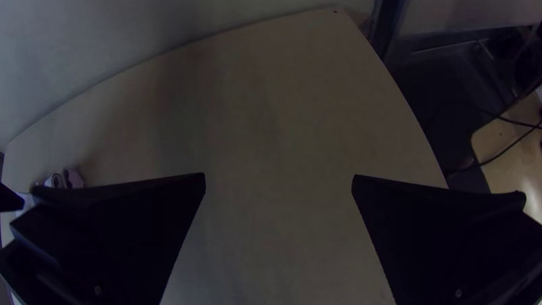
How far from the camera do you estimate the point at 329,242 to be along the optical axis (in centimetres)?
26.8

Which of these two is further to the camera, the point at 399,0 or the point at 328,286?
the point at 399,0

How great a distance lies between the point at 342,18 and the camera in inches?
15.40

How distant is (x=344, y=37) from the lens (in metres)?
0.37

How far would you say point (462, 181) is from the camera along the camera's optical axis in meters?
0.42

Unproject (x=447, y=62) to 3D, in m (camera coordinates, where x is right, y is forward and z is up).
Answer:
(1.336, 1.285, 0.632)

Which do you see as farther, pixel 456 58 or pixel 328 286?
pixel 456 58

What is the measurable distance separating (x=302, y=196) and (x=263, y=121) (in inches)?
4.73

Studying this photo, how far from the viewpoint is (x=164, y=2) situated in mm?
325

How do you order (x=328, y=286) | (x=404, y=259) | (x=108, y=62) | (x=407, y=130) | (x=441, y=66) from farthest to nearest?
(x=441, y=66) > (x=108, y=62) > (x=407, y=130) > (x=328, y=286) > (x=404, y=259)

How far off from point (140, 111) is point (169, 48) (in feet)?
0.52

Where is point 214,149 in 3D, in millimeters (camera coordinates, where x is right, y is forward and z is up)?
(-80, 328, 4)

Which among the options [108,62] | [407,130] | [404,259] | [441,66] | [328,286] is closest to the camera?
[404,259]

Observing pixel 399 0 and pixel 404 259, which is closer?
pixel 404 259

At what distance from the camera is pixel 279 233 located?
0.919 feet

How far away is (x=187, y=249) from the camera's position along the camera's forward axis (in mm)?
282

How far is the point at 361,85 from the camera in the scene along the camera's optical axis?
33.5 centimetres

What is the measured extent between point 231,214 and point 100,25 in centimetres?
42.6

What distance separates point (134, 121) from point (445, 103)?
75.7 cm

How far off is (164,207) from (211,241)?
0.768 ft

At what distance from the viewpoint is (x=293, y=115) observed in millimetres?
331

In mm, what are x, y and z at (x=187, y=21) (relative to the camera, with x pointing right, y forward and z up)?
(-165, 379, 248)

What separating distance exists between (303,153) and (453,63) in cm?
176.4
